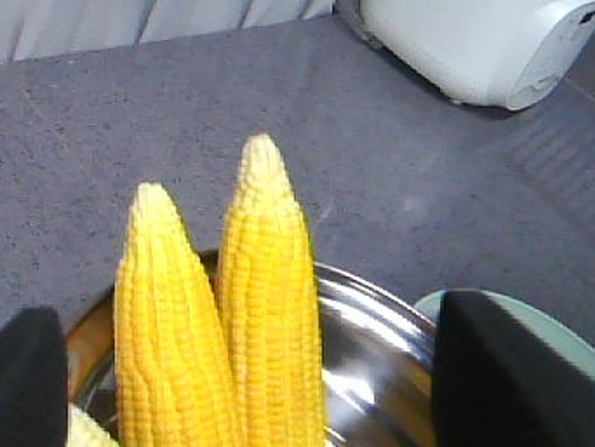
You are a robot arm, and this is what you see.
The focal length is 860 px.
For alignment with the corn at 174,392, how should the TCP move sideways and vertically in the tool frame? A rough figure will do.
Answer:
left by 26 mm, down by 143 mm
